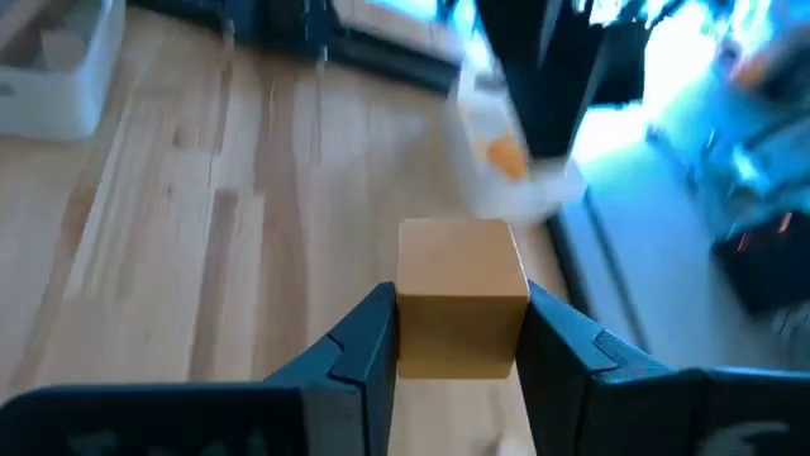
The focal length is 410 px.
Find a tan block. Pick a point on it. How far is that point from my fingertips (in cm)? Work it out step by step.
Where the fingertips would meet: at (452, 298), depth ~ 10.9 cm
Tan block: at (462, 286), depth ~ 9.2 cm
Forward = object depth - fingertip depth = 9.2 - 10.9 = -1.7 cm
Right of the fingertips ~ 0.0 cm
Down from the fingertips ~ -0.5 cm
Straight-line distance = sqrt(forward**2 + right**2 + down**2) = sqrt((-1.7)**2 + 0.0**2 + (-0.5)**2) = 1.8 cm
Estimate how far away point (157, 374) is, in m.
0.291
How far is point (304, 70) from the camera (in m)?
0.510
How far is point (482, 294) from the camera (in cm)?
9.0
